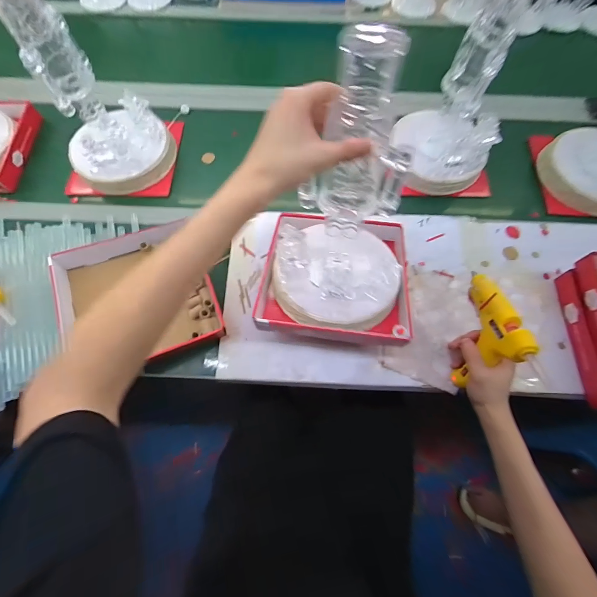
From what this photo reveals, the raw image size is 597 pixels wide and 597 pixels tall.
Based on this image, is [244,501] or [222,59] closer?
[244,501]

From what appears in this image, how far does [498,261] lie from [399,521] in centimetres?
56.9

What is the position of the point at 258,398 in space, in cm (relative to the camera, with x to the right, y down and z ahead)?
(-10.5, 26.7, 78.0)

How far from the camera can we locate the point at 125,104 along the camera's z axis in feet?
1.982

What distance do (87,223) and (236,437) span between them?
1.961ft

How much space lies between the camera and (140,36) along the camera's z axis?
3.172ft

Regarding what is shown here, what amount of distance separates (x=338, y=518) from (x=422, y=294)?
1.803 feet

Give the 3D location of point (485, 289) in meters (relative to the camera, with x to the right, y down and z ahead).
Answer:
(0.286, -0.014, 0.448)

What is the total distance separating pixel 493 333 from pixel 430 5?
1007 mm

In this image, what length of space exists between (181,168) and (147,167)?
181 mm

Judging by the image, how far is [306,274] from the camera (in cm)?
44.5

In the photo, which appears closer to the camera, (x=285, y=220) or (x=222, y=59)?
(x=285, y=220)

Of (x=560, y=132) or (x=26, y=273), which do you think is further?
(x=560, y=132)

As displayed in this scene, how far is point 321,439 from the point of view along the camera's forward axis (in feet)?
2.400

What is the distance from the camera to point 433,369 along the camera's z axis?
495 mm

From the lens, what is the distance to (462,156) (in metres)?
0.567

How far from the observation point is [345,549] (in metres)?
0.650

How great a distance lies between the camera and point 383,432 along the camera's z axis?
659 millimetres

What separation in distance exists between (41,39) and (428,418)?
1.439 m

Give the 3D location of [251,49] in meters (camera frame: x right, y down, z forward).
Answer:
(-0.153, -0.820, 0.967)

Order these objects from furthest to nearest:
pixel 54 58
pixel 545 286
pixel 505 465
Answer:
pixel 545 286
pixel 54 58
pixel 505 465

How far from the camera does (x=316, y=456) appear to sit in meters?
0.728

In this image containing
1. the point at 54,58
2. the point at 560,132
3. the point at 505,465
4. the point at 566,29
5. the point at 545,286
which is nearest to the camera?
the point at 505,465
